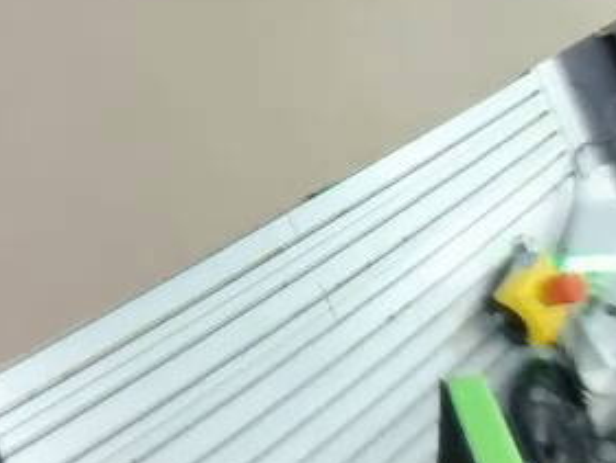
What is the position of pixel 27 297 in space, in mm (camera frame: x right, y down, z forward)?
(-167, 41, 455)

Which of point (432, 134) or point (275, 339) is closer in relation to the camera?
point (275, 339)

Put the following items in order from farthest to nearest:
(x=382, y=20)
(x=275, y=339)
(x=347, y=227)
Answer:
1. (x=347, y=227)
2. (x=275, y=339)
3. (x=382, y=20)

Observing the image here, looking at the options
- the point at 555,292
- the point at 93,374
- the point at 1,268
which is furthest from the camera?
the point at 555,292

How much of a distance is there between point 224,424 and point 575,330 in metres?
0.497

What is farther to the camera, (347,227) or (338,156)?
(347,227)

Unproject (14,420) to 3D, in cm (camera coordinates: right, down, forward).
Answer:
(-22.2, 14.7, 57.1)

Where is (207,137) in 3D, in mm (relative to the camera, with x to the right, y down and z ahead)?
(-70, -66, 549)

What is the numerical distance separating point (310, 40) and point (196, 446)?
0.350 m

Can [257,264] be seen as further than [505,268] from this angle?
No

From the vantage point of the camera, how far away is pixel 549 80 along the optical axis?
104.7cm

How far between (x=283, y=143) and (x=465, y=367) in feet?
1.321

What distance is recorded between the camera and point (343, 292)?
0.777 metres

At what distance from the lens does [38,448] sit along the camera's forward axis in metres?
0.579

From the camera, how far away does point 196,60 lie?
552 mm

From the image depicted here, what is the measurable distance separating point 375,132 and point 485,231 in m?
0.319

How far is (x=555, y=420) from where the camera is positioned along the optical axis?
90.8cm

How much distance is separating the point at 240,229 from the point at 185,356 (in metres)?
0.166

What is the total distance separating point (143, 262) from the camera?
50.6cm

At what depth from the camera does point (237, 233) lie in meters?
0.553

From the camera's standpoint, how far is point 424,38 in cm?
70.2

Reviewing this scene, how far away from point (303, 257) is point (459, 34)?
25.8cm

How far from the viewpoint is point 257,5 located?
59.3 centimetres
